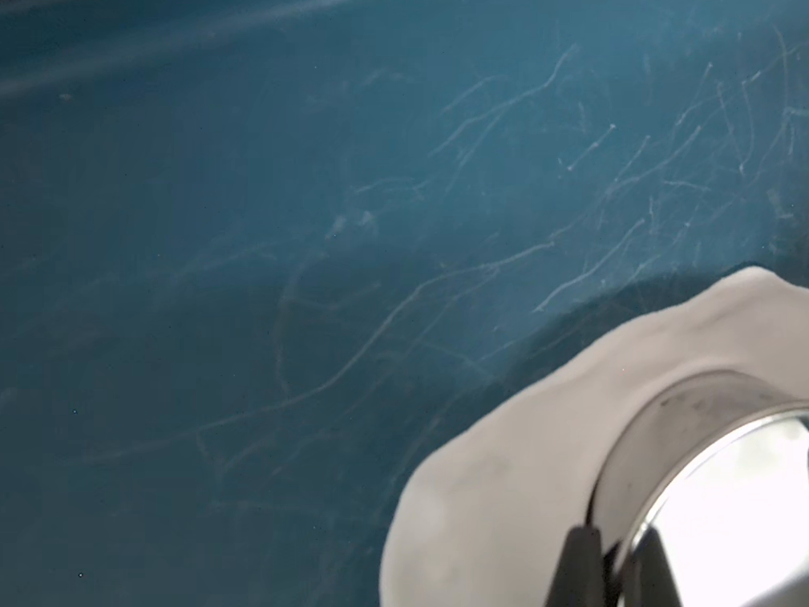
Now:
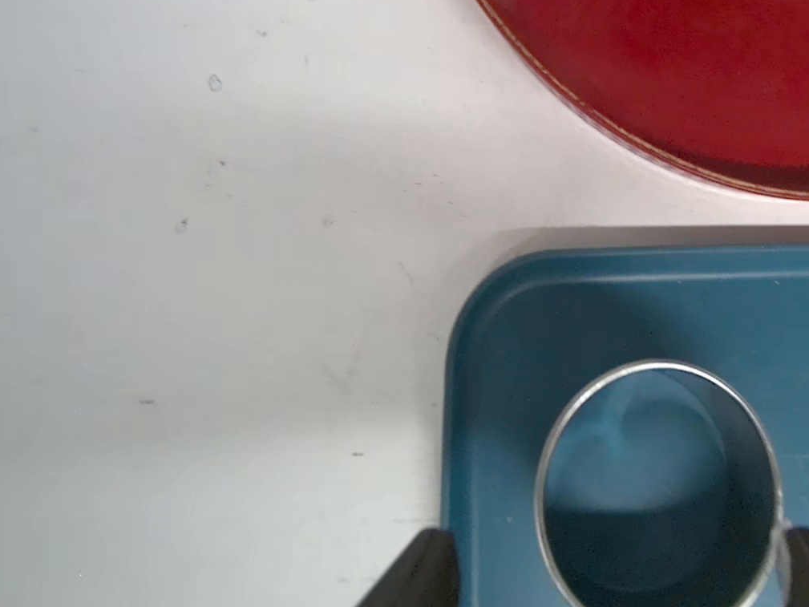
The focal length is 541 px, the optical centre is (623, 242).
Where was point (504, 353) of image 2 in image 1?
out of view
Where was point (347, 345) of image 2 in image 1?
out of view
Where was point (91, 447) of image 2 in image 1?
out of view
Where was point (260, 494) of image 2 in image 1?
out of view
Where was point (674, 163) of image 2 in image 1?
out of view
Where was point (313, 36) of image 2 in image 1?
out of view
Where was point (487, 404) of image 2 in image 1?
out of view
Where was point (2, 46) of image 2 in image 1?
out of view
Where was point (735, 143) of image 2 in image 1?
out of view
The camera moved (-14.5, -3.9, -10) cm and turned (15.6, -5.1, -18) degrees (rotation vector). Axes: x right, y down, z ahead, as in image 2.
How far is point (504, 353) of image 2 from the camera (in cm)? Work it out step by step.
Same point in image 1: out of view, so can't triangulate
Depth by eye ≈ 18.5 cm
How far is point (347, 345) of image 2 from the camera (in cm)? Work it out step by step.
Same point in image 1: out of view, so can't triangulate
Depth by eye ≈ 18.0 cm
